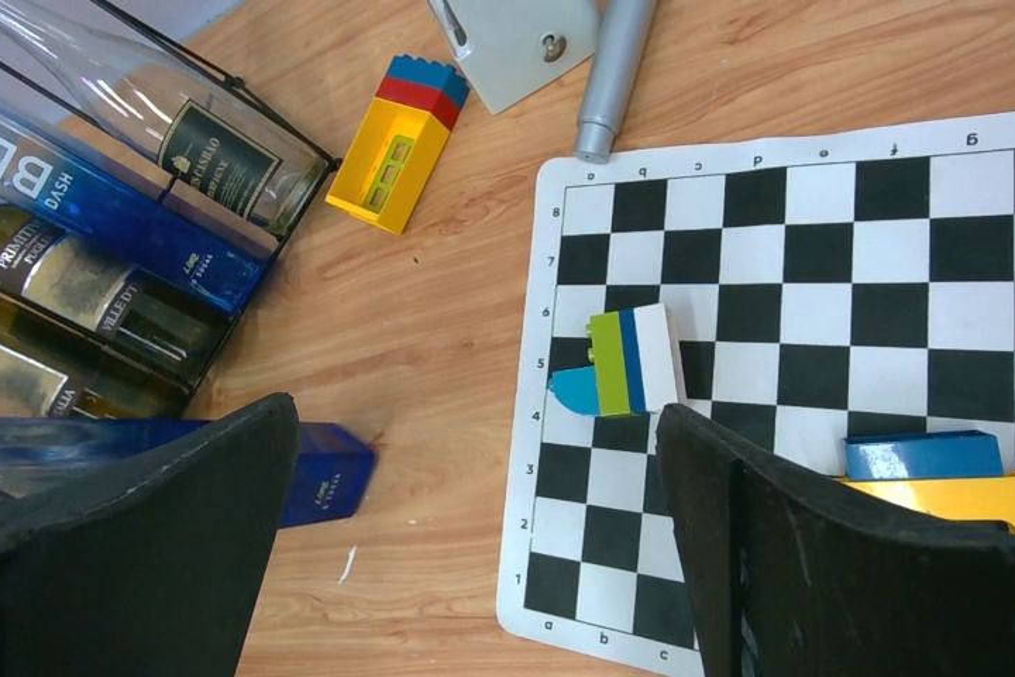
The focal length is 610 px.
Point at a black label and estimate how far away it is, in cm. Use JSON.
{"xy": [212, 155], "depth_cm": 47.0}
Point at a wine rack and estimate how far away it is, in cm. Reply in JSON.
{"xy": [50, 95], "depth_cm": 47.3}
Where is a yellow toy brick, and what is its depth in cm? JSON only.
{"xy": [391, 161], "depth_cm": 52.1}
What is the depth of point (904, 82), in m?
0.353
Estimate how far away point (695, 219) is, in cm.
39.6
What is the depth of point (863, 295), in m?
0.344
